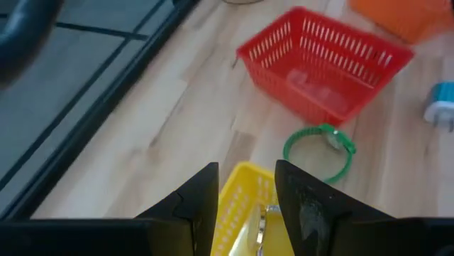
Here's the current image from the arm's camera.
Is the part of the orange basket at <416, 20> lost if only the right half of the frame is kept?
Answer:
No.
Is a leftward sweep from the image centre the one that risks meeting the orange basket at <416, 20>?
Answer:
No.
Which side of the frame should the arm head for if it wants to avoid the green watch: left or right?
Answer:
Left.
As the camera sees it, are both 'the gripper isn't left of the green watch' and 'the green watch isn't right of the gripper' true?
Answer:
No.
